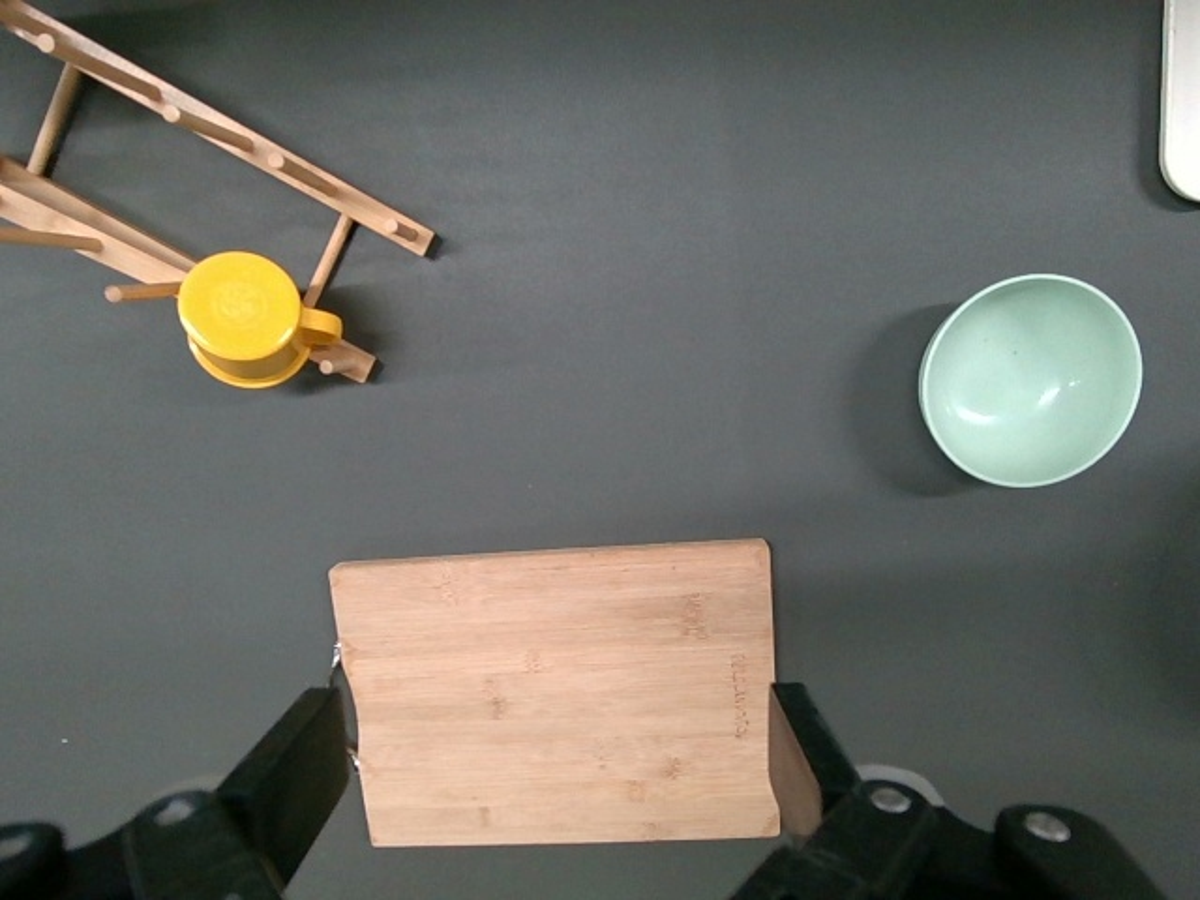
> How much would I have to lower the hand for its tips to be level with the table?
I'd estimate 14.8 in.
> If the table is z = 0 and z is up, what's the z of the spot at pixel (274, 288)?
It's 3.7 in up.
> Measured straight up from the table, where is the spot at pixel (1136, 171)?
It's 0.0 in up.
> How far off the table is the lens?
It's 20.8 in up.
